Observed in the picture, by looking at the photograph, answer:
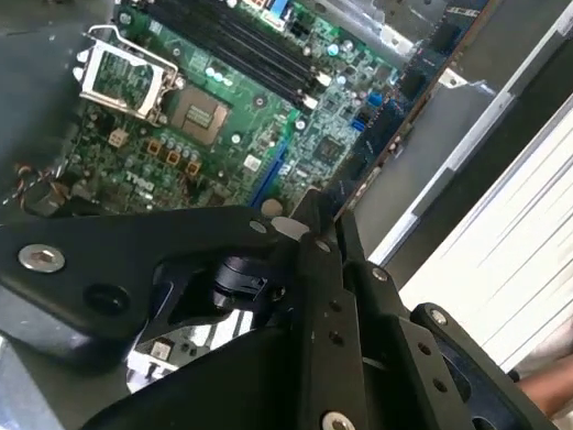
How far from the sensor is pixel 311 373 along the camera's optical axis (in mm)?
69

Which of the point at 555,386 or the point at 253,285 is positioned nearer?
the point at 253,285

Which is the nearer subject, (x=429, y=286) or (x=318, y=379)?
(x=318, y=379)

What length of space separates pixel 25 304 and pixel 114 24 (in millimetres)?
338

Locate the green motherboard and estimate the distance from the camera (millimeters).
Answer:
[212, 112], 372 millimeters

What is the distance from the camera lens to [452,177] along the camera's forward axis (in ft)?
0.745

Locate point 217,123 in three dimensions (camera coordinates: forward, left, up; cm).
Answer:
(37.7, 5.8, 7.7)

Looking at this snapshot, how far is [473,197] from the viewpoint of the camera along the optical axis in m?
0.227

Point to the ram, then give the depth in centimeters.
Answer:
(419, 86), 14.0 centimeters

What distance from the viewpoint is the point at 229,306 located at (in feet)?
0.343

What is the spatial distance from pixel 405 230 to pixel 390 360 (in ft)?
0.542

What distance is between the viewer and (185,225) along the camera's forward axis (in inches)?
3.89

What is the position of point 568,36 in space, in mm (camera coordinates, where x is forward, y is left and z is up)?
(192, -128, 81)

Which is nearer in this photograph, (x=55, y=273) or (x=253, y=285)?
(x=55, y=273)

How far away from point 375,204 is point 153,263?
0.958ft

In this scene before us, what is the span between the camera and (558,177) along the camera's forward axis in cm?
39.8

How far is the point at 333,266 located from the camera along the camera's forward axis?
0.353 ft

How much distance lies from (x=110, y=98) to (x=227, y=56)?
10.2 centimetres

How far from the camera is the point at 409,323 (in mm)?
94

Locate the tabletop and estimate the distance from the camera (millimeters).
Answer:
[553,178], 399 millimeters
